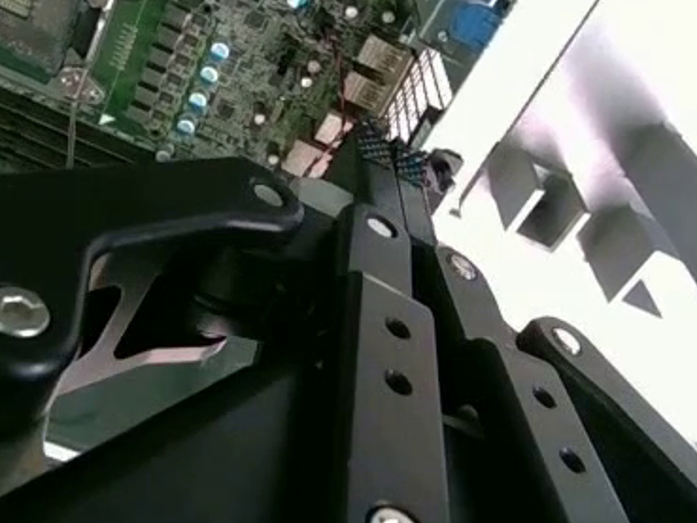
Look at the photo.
Relative to the camera, the spot at pixel x=269, y=454 sits at a depth of 8 cm.
Looking at the spot at pixel x=473, y=416 and the spot at pixel x=333, y=78, the camera sits closer to the spot at pixel x=473, y=416.
The camera sees the spot at pixel x=478, y=403 at a depth of 10 cm.
The z-distance from the camera to the spot at pixel x=645, y=354 is 46 cm.
From where the picture was taken, the spot at pixel x=420, y=395 is about 8 cm away.
In camera coordinates, the spot at pixel x=497, y=286 has a depth of 43 cm.
The straight-line distance between the spot at pixel x=333, y=78 and the spot at pixel x=478, y=403 is 26 cm.
